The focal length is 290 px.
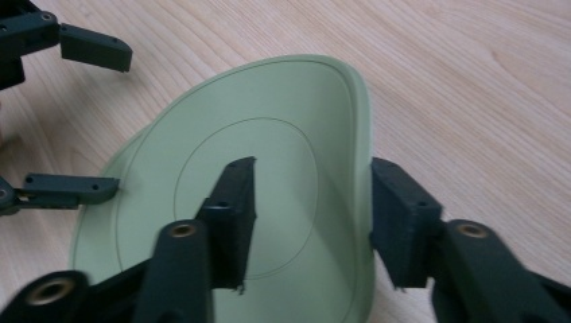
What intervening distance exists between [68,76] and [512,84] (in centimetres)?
31.0

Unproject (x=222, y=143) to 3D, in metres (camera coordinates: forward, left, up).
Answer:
(0.168, 0.036, 0.010)

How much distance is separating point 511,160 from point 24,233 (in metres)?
0.29

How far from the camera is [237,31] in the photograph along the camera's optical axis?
0.704 ft

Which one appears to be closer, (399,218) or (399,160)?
(399,218)

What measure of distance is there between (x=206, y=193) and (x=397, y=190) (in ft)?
0.36

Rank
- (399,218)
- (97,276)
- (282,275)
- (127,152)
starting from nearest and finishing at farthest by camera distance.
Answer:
1. (399,218)
2. (282,275)
3. (97,276)
4. (127,152)

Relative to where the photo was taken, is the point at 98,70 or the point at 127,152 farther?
the point at 98,70

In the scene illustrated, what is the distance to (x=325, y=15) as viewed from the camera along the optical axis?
20.4 centimetres

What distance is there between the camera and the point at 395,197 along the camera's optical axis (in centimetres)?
7.8

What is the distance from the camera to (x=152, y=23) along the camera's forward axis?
0.24 m

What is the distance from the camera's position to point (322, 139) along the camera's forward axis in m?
0.14

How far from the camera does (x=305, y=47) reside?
0.648ft

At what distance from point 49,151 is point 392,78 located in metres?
0.24

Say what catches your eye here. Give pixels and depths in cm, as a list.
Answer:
- top green plate (283,121): 16.2 cm

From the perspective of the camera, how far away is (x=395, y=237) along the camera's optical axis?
0.255 ft

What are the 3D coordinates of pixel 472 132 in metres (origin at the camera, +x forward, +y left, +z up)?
(0.157, -0.101, 0.015)

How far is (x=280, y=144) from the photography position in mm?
158
